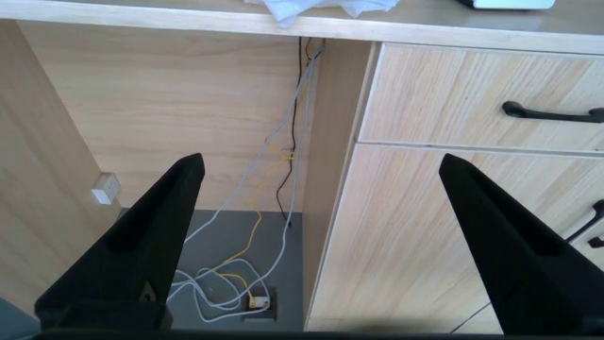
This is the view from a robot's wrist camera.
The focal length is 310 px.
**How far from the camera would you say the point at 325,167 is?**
61.7cm

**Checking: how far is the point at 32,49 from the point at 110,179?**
44.5cm

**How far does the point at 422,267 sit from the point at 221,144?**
70.2cm

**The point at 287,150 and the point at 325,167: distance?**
44.0cm

